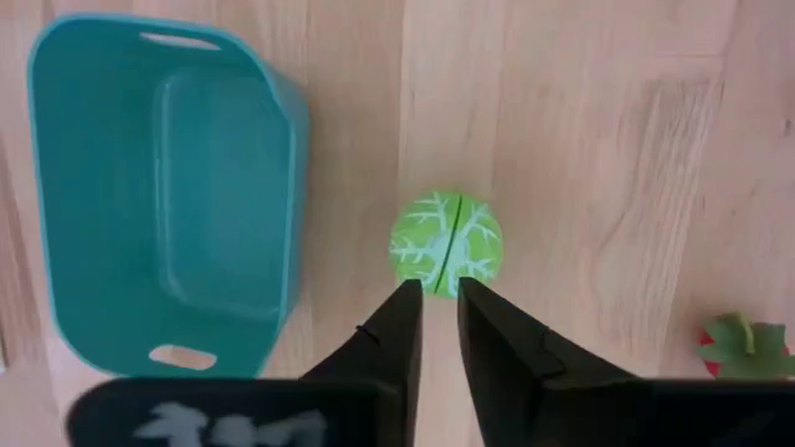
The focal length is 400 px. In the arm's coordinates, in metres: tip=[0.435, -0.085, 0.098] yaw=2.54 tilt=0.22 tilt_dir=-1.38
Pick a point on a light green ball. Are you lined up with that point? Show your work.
Light green ball: at (447, 242)
Where the gripper would land: (447, 241)
Gap right in the image ~ 0.000 m
Gap up in the image ~ -0.001 m
Image right, in the arm's axes = (cos(yaw), sin(yaw)) = (cos(2.54), sin(2.54)) = (-0.824, 0.566)
Image up, in the arm's axes = (-sin(yaw), cos(yaw)) = (-0.566, -0.824)
Move = gap right * image right + gap up * image up = 0.000 * (-0.824, 0.566) + (-0.001) * (-0.566, -0.824) = (0.001, 0.001) m
Goal = tip + move = (0.435, -0.085) + (0.001, 0.001) = (0.436, -0.084) m
Distance to move = sqrt(0.001**2 + 0.001**2) = 0.001 m
Lined up (within 0.02 m)? 0.001 < 0.02, so yes
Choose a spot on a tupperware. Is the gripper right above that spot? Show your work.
Tupperware: at (163, 186)
Where the gripper would land: (447, 241)
Gap right in the image ~ -0.157 m
Gap up in the image ~ 0.015 m
Image right, in the arm's axes = (cos(yaw), sin(yaw)) = (cos(2.54), sin(2.54)) = (-0.824, 0.566)
Image up, in the arm's axes = (-sin(yaw), cos(yaw)) = (-0.566, -0.824)
Move = gap right * image right + gap up * image up = -0.157 * (-0.824, 0.566) + 0.015 * (-0.566, -0.824) = (0.121, -0.101) m
Goal = tip + move = (0.435, -0.085) + (0.121, -0.101) = (0.556, -0.186) m
Distance to move = sqrt(0.121**2 + (-0.101)**2) = 0.158 m
Lined up (within 0.02 m)? 0.158 >= 0.02, so no
